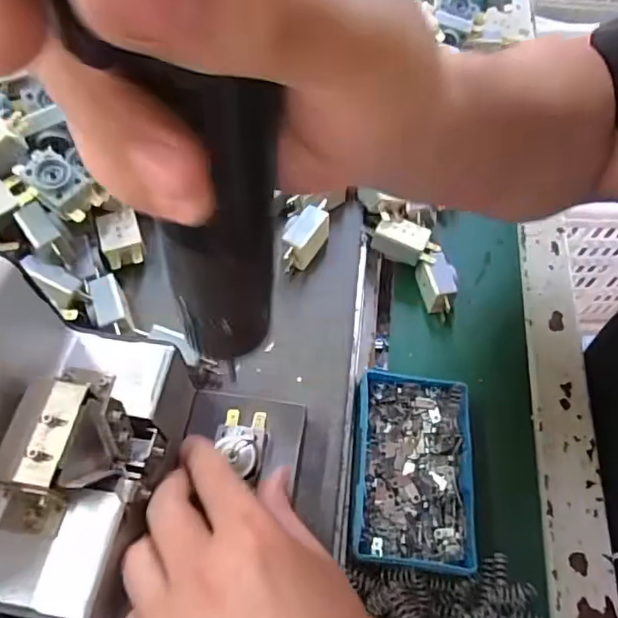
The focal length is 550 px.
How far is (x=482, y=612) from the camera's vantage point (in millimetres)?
304

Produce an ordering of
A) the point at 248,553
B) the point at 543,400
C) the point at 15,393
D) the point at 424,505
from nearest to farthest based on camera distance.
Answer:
the point at 248,553 < the point at 15,393 < the point at 424,505 < the point at 543,400

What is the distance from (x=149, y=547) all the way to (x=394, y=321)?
9.41 inches

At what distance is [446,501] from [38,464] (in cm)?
23.3

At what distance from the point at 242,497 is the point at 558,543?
0.214 m

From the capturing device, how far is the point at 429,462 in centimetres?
34.7

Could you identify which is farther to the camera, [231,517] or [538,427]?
[538,427]

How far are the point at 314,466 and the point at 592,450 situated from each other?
0.187 m

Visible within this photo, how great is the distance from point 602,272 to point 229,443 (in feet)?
2.197

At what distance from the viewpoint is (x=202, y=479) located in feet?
0.840

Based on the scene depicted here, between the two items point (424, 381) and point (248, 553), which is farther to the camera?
point (424, 381)

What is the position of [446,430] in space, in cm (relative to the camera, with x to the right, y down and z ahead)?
(8.9, 7.8, 35.4)

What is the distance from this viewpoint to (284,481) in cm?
28.0

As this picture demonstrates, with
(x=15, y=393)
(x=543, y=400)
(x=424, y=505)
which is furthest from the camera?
(x=543, y=400)

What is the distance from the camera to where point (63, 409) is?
0.764 ft

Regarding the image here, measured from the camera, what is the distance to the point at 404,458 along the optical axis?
35.0cm

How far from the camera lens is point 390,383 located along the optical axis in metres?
0.366

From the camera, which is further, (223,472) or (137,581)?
(223,472)

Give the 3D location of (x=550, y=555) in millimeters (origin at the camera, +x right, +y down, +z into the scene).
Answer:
(145, 148, 329)

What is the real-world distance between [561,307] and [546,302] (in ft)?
0.038

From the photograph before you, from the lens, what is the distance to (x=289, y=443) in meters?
0.310

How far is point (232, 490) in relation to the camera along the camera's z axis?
0.240m

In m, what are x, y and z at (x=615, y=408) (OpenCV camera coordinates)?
(0.210, 0.068, 0.374)
